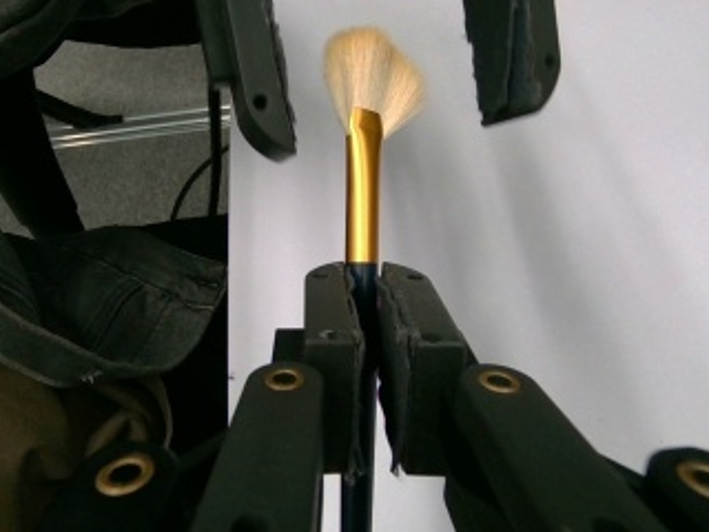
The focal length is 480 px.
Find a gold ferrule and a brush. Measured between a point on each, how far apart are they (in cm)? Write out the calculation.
Gold ferrule: at (364, 138), depth ≈ 9.2 cm
Brush: at (371, 76), depth ≈ 9.4 cm
Offset across the image ≈ 1.3 cm
Depth offset = 9.4 - 9.2 = 0.2 cm
Total distance = √(offset across the image² + depth offset²) = √(1.3² + 0.2²) = 1.3 cm
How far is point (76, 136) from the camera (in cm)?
128.8
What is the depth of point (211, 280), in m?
0.353
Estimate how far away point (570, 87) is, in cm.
29.7
